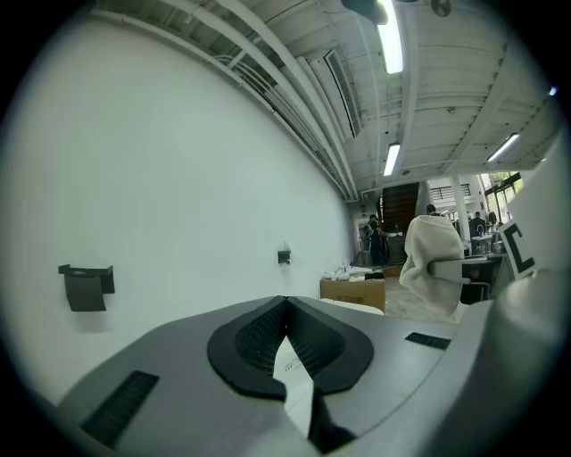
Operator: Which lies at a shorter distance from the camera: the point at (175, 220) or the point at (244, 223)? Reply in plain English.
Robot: Between the point at (175, 220) and the point at (244, 223), the one that comes first in depth is the point at (175, 220).
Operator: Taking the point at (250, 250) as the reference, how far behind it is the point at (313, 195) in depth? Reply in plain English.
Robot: The extra depth of the point at (313, 195) over the point at (250, 250) is 110.9 centimeters.
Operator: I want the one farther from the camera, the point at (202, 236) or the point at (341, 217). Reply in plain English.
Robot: Measured from the camera, the farther of the point at (202, 236) and the point at (341, 217) is the point at (341, 217).
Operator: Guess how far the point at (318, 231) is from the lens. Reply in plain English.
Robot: Looking through the camera, the point at (318, 231) is about 192.8 centimeters away.
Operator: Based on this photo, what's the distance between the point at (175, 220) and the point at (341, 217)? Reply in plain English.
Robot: The Euclidean distance from the point at (175, 220) to the point at (341, 217) measures 377.6 centimeters.
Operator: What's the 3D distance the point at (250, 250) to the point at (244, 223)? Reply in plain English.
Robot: The point at (250, 250) and the point at (244, 223) are 18.1 centimeters apart.
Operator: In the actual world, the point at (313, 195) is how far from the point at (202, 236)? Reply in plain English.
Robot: A string stretched from the point at (313, 195) to the point at (202, 236) would measure 168.6 centimeters.
